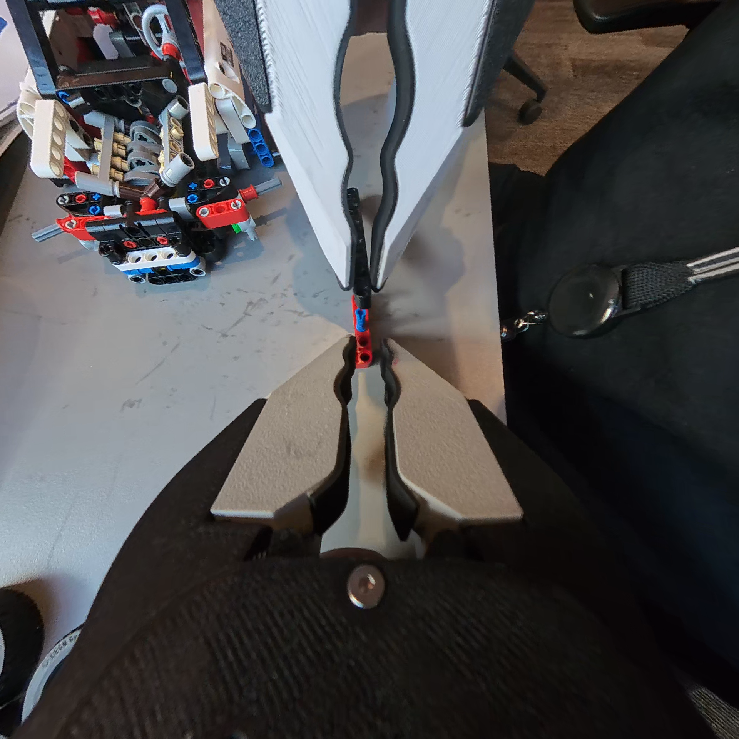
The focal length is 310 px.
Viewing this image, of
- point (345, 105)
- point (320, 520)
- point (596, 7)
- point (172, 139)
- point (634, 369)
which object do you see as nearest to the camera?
point (320, 520)

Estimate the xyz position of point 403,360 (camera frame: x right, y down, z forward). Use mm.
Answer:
(12, -3, 113)

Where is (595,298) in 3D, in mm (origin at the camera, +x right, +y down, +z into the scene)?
(96, -30, 131)

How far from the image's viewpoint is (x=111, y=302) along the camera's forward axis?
169mm

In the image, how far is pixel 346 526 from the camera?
0.139 meters

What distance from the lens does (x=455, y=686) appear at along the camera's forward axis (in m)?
0.040

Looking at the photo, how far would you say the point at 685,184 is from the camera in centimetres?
11.7

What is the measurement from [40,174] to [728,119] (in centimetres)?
28.0

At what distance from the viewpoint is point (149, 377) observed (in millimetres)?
158

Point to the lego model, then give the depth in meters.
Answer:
(132, 192), 0.153 meters

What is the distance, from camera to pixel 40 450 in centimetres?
14.8

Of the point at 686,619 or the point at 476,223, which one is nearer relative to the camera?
the point at 686,619

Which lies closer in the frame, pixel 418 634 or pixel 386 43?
pixel 418 634

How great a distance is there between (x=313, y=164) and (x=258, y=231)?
9.4cm

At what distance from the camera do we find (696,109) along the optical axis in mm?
117

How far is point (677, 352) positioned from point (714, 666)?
0.430ft

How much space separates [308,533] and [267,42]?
0.127 m

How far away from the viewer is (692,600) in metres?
0.123
